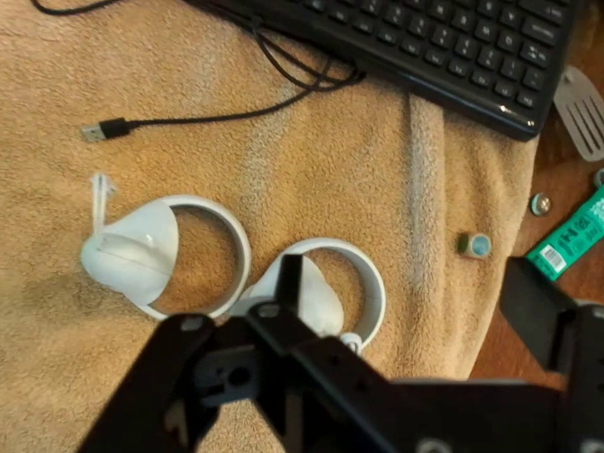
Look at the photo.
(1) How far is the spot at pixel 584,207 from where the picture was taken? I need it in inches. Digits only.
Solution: 15.3
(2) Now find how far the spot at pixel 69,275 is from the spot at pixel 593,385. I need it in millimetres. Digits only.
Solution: 343
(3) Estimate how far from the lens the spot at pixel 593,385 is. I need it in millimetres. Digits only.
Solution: 84
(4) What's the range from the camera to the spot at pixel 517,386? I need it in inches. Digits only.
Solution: 3.7
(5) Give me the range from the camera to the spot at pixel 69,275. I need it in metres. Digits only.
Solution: 0.344
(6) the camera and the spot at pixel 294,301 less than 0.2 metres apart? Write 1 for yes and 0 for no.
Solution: 1
